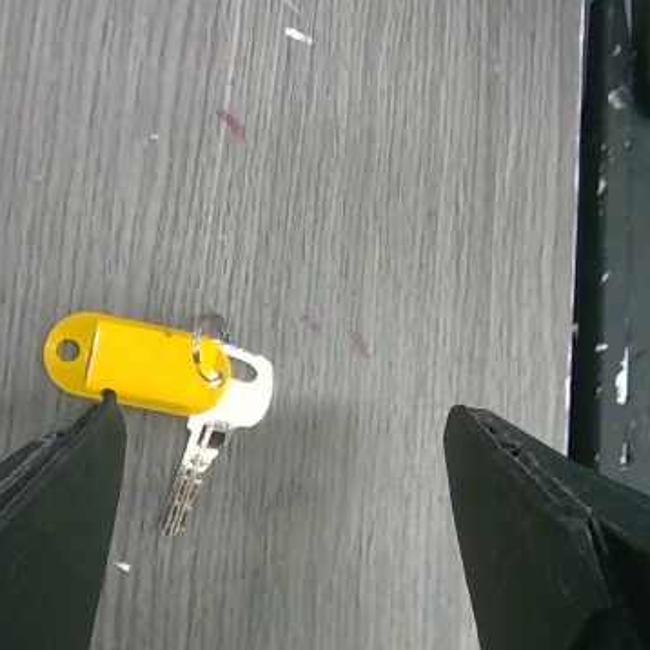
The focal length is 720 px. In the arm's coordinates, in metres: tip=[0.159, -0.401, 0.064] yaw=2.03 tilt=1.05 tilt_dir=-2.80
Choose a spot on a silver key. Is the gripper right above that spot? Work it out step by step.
Silver key: at (244, 403)
Where the gripper would land: (256, 430)
Offset right in the picture: about -0.004 m
Offset up in the picture: about 0.008 m
Picture right, in the arm's axes = (cos(yaw), sin(yaw)) = (cos(2.03), sin(2.03)) = (-0.443, 0.896)
Picture up, in the arm's axes = (-sin(yaw), cos(yaw)) = (-0.896, -0.443)
Move = offset right * picture right + offset up * picture up = -0.004 * (-0.443, 0.896) + 0.008 * (-0.896, -0.443) = (-0.005, -0.007) m
Goal = tip + move = (0.159, -0.401) + (-0.005, -0.007) = (0.154, -0.408) m
Length of the move = sqrt((-0.005)^2 + (-0.007)^2) = 0.009 m
Lined up (within 0.02 m)? 0.009 < 0.02, so yes
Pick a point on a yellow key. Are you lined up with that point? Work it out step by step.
Yellow key: at (140, 360)
Where the gripper would land: (256, 430)
Offset right in the picture: about -0.031 m
Offset up in the picture: about 0.018 m
Picture right, in the arm's axes = (cos(yaw), sin(yaw)) = (cos(2.03), sin(2.03)) = (-0.443, 0.896)
Picture up, in the arm's axes = (-sin(yaw), cos(yaw)) = (-0.896, -0.443)
Move = offset right * picture right + offset up * picture up = -0.031 * (-0.443, 0.896) + 0.018 * (-0.896, -0.443) = (-0.002, -0.036) m
Goal = tip + move = (0.159, -0.401) + (-0.002, -0.036) = (0.157, -0.437) m
Length of the move = sqrt((-0.002)^2 + (-0.036)^2) = 0.036 m
Lined up (within 0.02 m)? 0.036 >= 0.02, so no
